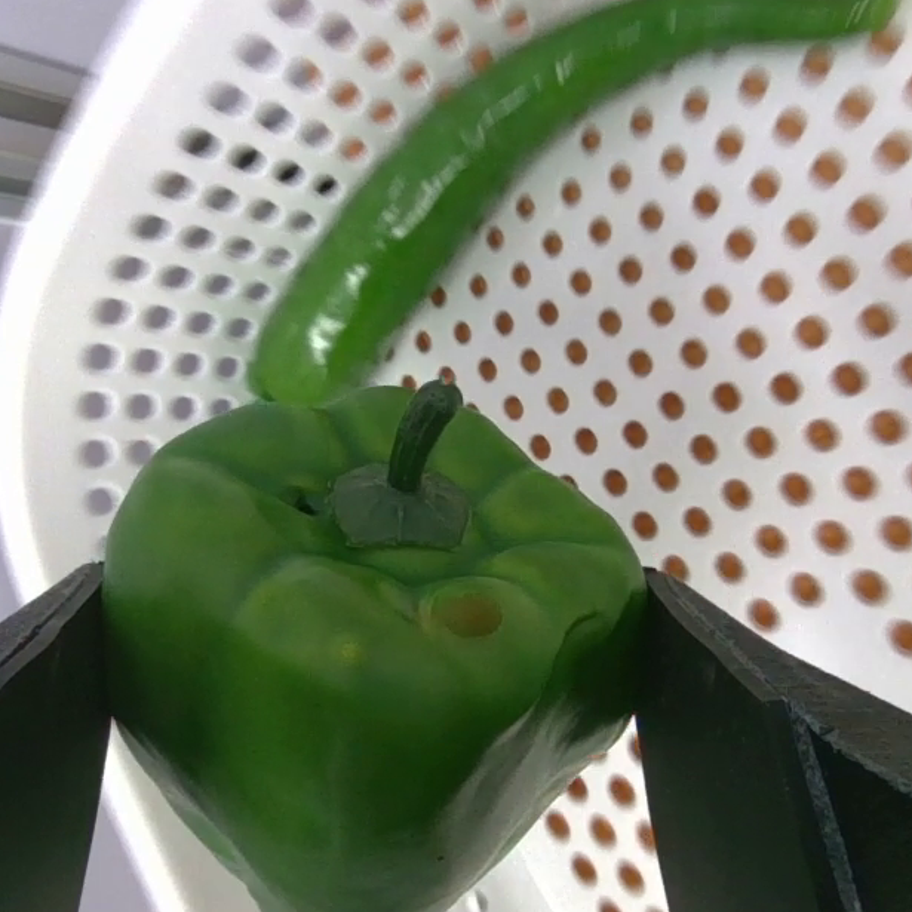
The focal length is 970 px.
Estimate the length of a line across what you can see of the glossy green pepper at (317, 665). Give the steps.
True size ≈ 6.7 cm
Edges: (178, 811), (522, 453)
Size in the image = √((522 - 178)² + (811 - 453)²) = 496 px
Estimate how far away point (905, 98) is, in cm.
17.8
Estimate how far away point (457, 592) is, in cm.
11.2
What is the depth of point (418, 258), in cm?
22.4
